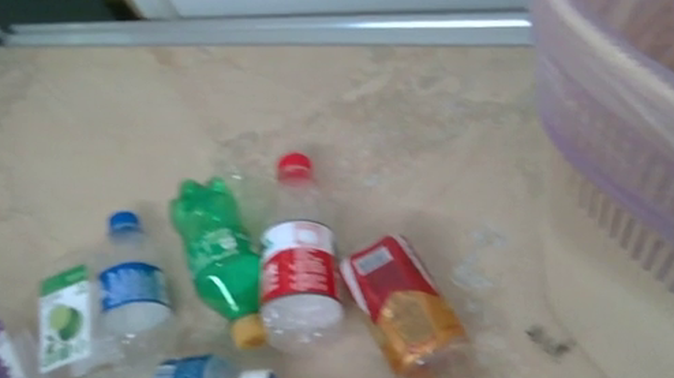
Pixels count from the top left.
1. Which way, right or left, should the view swing so the shot moves off the blue cap located at (x=124, y=221) and onto the white-labelled bottle located at (x=300, y=304)?
Right.
2. Putting the blue-capped bottle located at (x=134, y=294) into the spot the white-labelled bottle located at (x=300, y=304) currently occupies means moving it which way in the image, right or left?
Right.
